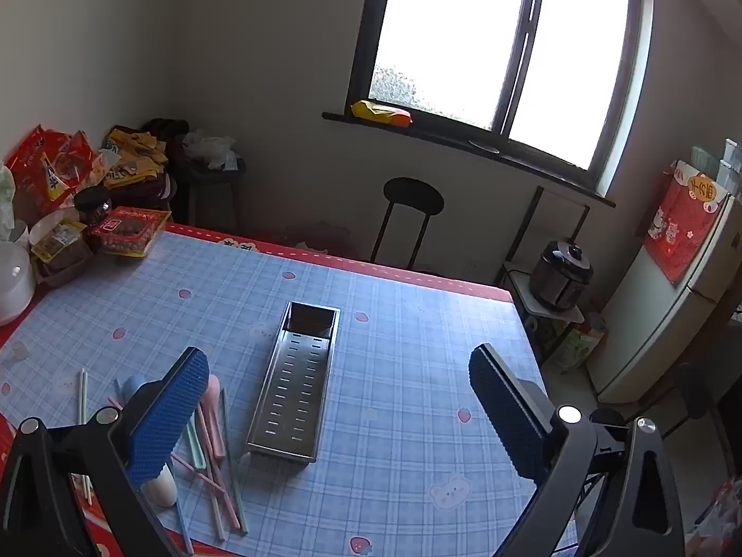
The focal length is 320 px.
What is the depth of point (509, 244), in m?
1.49
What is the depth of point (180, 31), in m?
1.05
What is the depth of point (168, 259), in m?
0.66
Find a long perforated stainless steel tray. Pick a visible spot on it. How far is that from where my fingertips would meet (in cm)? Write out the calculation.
Where the fingertips would meet: at (338, 343), depth ≈ 12.9 cm
Long perforated stainless steel tray: at (293, 388), depth ≈ 46.5 cm
Ahead = object depth - fingertip depth = 46.5 - 12.9 = 33.6 cm
Right of the fingertips ≈ -6.7 cm
Down from the fingertips ≈ 17.0 cm
Total distance = √(ahead² + right² + down²) = √(33.6² + (-6.7)² + 17.0²) = 38.2 cm
